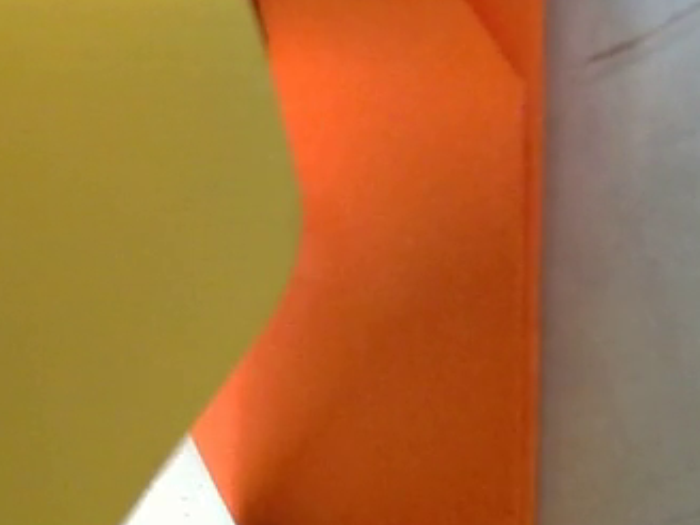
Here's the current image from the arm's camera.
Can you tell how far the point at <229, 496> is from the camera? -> approximately 8.6 cm
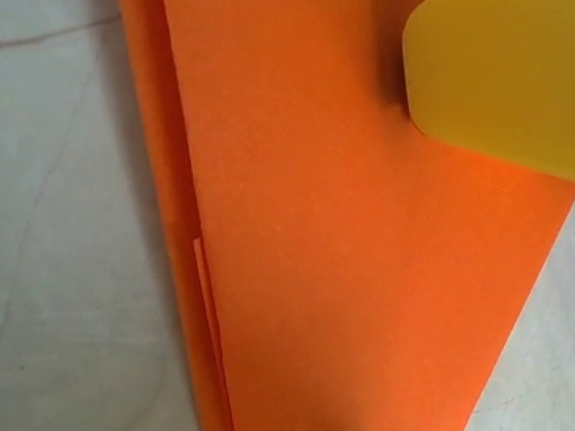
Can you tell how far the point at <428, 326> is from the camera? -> approximately 9.4 cm
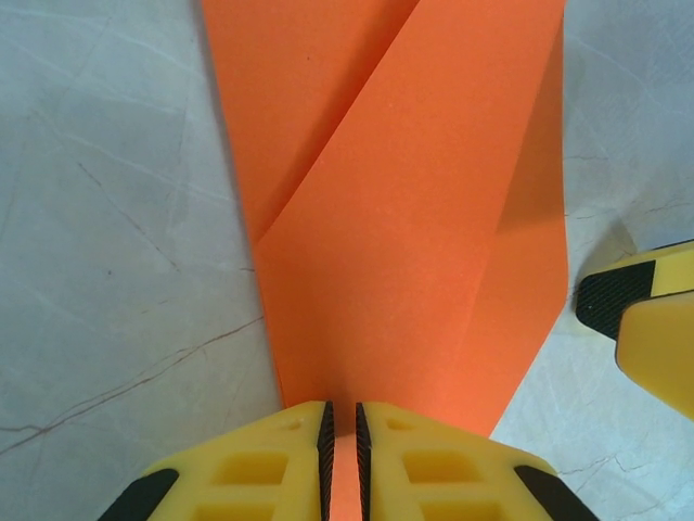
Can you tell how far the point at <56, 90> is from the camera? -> approximately 6.3 cm
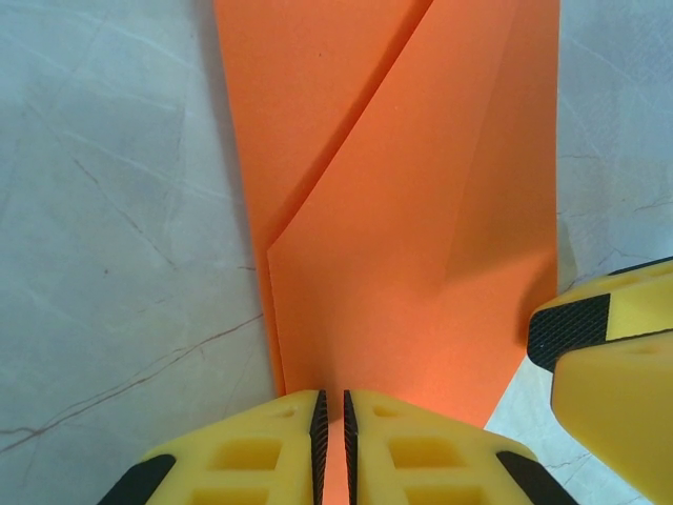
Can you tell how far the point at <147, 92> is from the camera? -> approximately 6.6 cm
